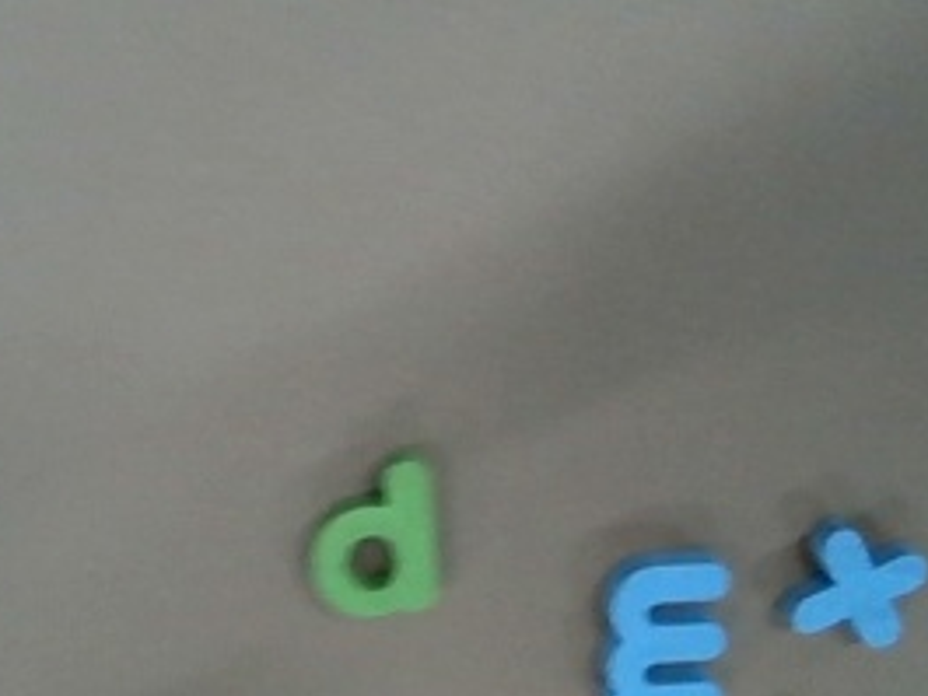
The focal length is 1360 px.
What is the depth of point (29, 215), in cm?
25.6
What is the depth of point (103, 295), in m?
0.262
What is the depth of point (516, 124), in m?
0.259
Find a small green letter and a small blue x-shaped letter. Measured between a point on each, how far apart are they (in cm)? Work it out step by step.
Small green letter: pixel (390, 529), depth ≈ 27.2 cm
Small blue x-shaped letter: pixel (866, 582), depth ≈ 28.4 cm
Offset in the image plane ≈ 10.1 cm
Depth offset = 28.4 - 27.2 = 1.2 cm
Straight-line distance = √(offset in the image plane² + depth offset²) = √(10.1² + 1.2²) = 10.2 cm
